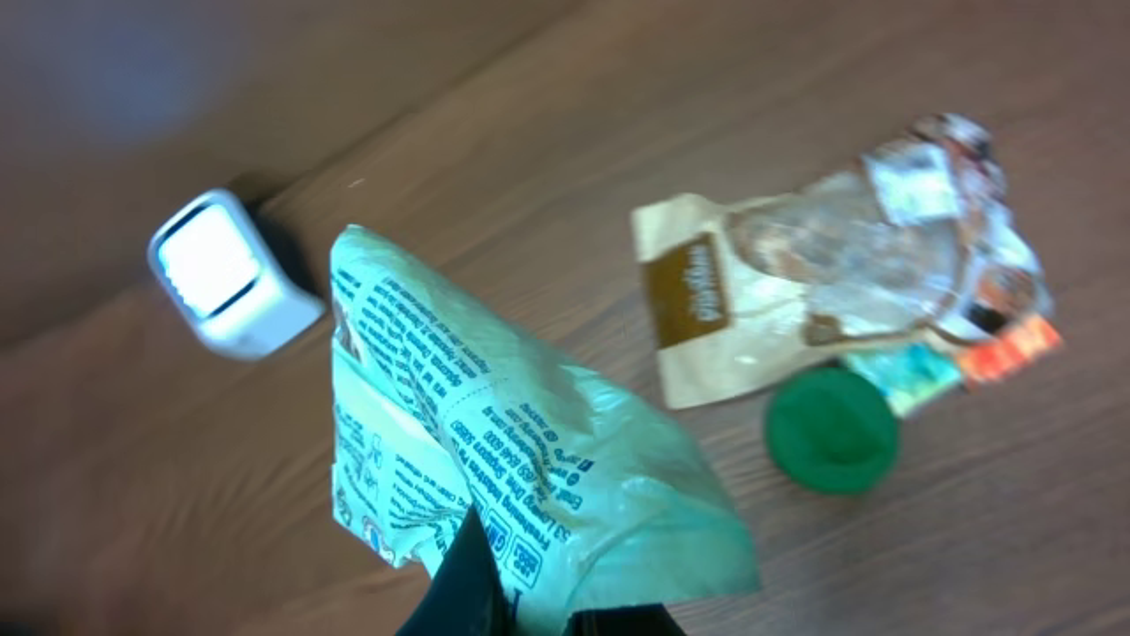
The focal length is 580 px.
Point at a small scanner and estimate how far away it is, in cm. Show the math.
Location: (230, 274)
Edges: (175, 215), (282, 345)
Apparent size = √((282 − 175)² + (345 − 215)²) = 168 px
Real size ≈ 13.9 cm
Distance from the camera = focal length × real size / apparent size = 580 × 13.9 / 168 = 48.0 cm
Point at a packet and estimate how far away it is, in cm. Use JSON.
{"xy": [512, 440], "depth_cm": 8.1}
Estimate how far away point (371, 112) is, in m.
0.525
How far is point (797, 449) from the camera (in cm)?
30.2
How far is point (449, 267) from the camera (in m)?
0.492
